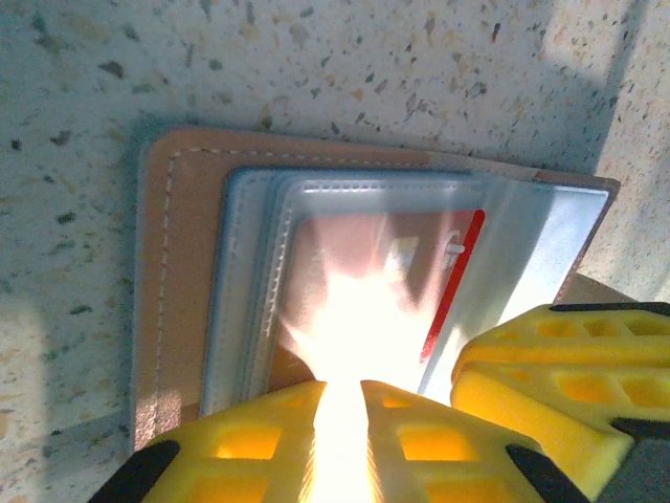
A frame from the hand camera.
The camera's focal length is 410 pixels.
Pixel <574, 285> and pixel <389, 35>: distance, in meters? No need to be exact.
0.15
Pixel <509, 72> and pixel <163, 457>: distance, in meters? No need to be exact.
0.11
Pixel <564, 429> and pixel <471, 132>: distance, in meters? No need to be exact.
0.07
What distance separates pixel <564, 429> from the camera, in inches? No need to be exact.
3
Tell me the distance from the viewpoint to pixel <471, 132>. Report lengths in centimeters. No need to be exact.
10
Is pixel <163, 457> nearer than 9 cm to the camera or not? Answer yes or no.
Yes.
